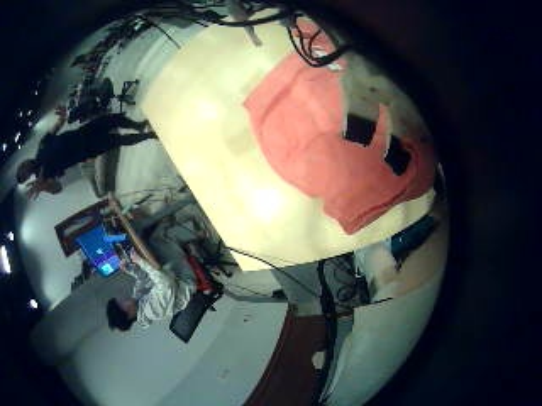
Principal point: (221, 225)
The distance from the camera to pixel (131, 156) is 1.8 meters.
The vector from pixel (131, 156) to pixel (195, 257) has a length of 2.2 meters.
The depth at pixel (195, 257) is 1.2 meters.
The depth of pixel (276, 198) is 0.3 meters.
